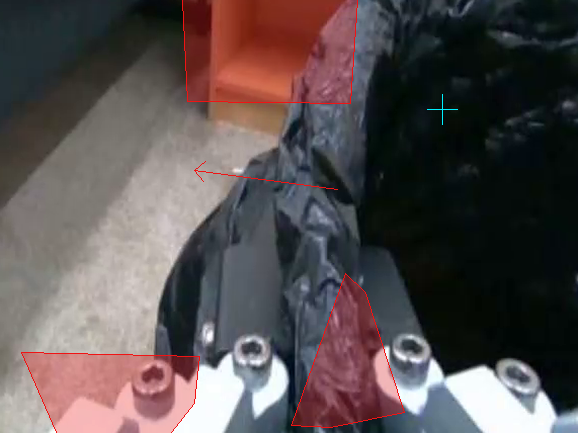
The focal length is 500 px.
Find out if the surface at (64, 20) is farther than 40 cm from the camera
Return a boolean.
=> True
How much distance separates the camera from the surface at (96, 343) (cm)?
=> Roughly 59.4 cm.
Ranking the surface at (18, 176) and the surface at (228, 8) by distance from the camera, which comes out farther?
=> The farther one is the surface at (228, 8).
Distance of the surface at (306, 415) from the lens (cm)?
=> The surface at (306, 415) sits about 8.9 cm away.
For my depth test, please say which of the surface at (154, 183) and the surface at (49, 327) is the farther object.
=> Farther: the surface at (154, 183)
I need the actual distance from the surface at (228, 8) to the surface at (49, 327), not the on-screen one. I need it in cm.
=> About 56.2 cm, straight-line.
